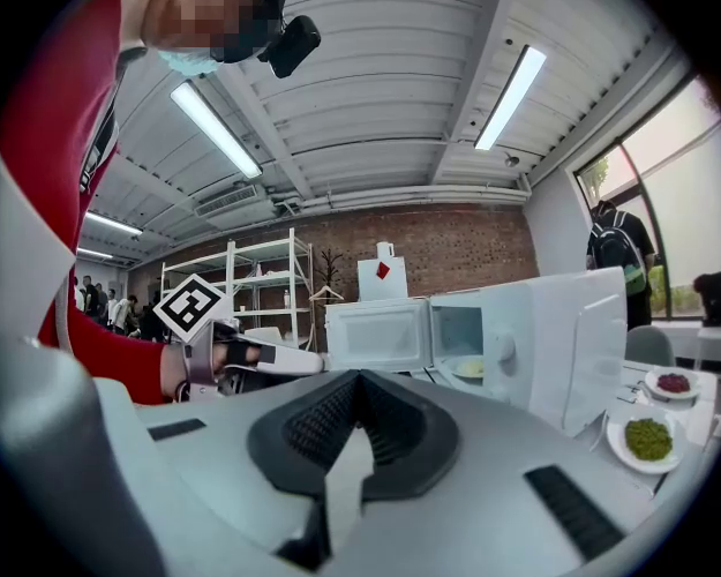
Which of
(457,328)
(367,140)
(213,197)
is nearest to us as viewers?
(457,328)

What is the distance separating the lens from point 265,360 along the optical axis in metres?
0.145

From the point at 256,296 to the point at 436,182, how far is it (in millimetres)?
3021

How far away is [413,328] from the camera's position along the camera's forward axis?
519 mm

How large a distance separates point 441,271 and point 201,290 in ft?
7.819

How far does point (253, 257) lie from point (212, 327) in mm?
2559

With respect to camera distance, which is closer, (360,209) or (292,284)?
(292,284)

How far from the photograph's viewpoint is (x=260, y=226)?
2.536m

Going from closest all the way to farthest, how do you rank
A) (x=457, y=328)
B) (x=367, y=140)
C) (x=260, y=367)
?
(x=260, y=367) < (x=457, y=328) < (x=367, y=140)

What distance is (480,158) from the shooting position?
5.350ft

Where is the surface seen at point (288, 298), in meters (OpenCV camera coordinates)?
(-0.780, 0.110, 1.827)

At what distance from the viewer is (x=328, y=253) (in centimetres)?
207.9

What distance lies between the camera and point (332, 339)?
55.1 centimetres

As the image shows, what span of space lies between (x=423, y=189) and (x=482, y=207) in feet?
3.447

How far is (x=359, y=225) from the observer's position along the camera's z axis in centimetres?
236.2

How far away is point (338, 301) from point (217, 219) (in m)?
2.378

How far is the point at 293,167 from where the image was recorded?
1.686 m

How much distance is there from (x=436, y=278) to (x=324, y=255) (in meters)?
1.457

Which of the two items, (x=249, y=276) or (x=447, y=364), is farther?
(x=249, y=276)

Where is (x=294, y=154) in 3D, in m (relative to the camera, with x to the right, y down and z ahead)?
(-0.727, -1.482, 1.564)

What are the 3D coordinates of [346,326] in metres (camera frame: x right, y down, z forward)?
(-0.044, 0.120, 0.552)

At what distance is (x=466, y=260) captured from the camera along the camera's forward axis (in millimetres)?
2138

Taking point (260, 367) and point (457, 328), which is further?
point (457, 328)
